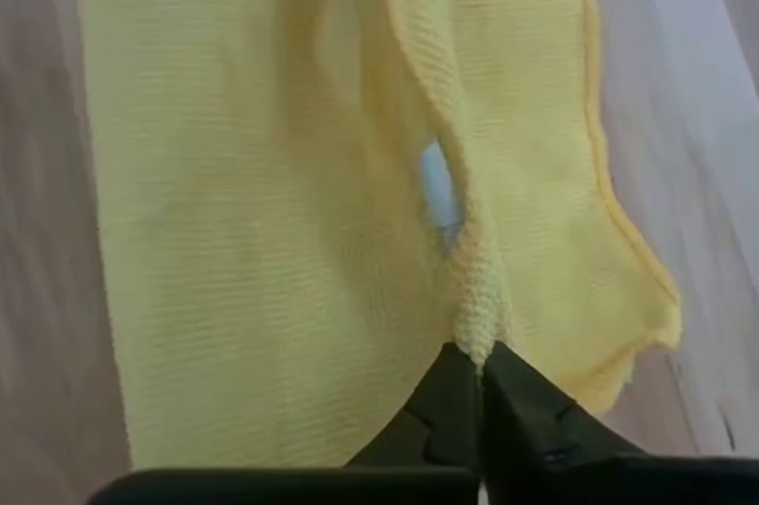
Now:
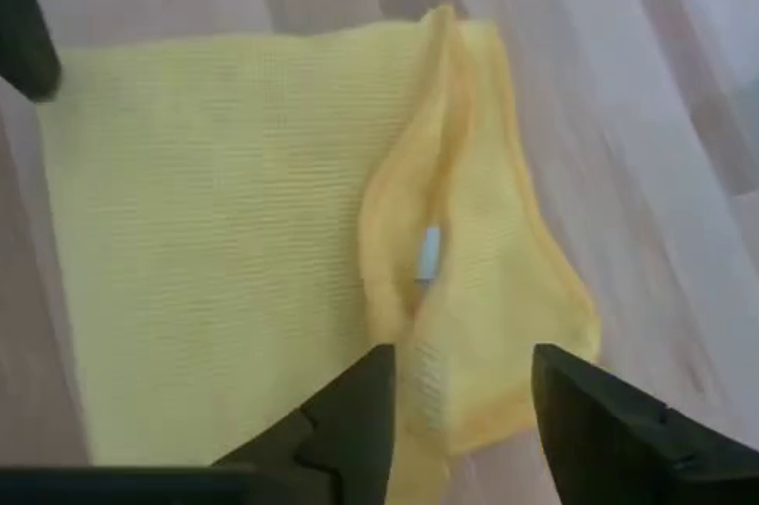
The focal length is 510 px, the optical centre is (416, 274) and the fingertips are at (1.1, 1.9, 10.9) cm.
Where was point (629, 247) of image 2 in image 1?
[707, 250]
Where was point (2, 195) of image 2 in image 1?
[57, 125]
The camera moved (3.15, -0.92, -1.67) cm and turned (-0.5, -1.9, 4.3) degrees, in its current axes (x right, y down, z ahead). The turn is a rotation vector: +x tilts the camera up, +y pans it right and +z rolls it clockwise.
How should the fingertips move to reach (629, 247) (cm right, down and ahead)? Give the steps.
Same point in image 1: (707, 250)
Lens distortion: small
Corrected for the turn = (707, 250) rotated by (0.5, 1.9, -4.3) degrees = (727, 222)
Parallax in x = 727 - 629 = 98 px
Pixels from centre = 727 - 416 = 311 px
Depth = (focal length * move right - pixels from centre * move ahead) / parallax = (510 * 3.15 - 311 * (-1.67)) / 98 = (1606.5 - (-519.37)) / 98 = 2125.87 / 98 = 21.7 cm
Right of the camera = (x - centre x) * depth / focal length = (629 - 416) * 21.7 / 510 = 9.1 cm
Down from the camera = (y - centre y) * depth / focal length = (247 - 274) * 21.7 / 510 = -1.1 cm
From the fingertips = (right, down, depth) - fingertips = (9.1, -1.1, 21.7) - (1.1, 1.9, 10.9) = (8.0, -3.0, 10.8) cm
Would closing now pinch that exact spot? no
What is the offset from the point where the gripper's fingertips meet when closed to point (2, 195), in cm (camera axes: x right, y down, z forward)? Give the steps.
Same point in image 1: (57, 125)
Lens distortion: small
Corrected for the turn = (57, 125) rotated by (0.5, 1.9, -4.3) degrees = (71, 150)
Parallax in x = 71 - 2 = 69 px
Pixels from centre = 71 - 416 = -345 px
Depth = (focal length * move right - pixels from centre * move ahead) / parallax = (510 * 3.15 - (-345) * (-1.67)) / 69 = (1606.5 - 576.15) / 69 = 1030.35 / 69 = 14.9 cm
Right of the camera: about -12.3 cm
Down from the camera: about -2.3 cm
From the fingertips = (right, down, depth) - fingertips = (-12.3, -2.3, 14.9) - (1.1, 1.9, 10.9) = (-13.4, -4.2, 4.0) cm
Would closing now pinch that exact spot? no
